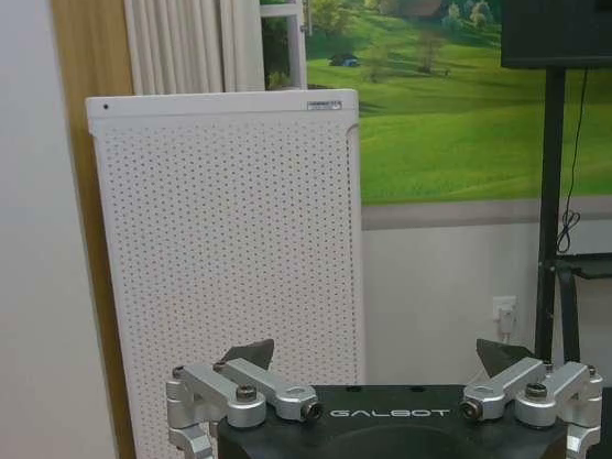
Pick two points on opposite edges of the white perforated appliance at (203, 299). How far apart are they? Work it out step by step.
Physical size ≈ 53.7 cm
Edge pixels: (116, 303), (360, 294)
Apparent size = √((360 - 116)² + (303 - 294)²) = 244 px
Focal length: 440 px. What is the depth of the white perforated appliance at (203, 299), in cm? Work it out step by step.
Distance = focal length × physical size / apparent size = 440 × 53.7 / 244 = 96.8 cm
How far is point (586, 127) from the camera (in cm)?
142.3
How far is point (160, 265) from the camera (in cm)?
93.8
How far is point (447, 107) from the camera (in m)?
1.402
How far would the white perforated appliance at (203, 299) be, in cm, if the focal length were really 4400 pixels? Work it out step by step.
Distance = focal length × physical size / apparent size = 4400 × 53.7 / 244 = 968.4 cm
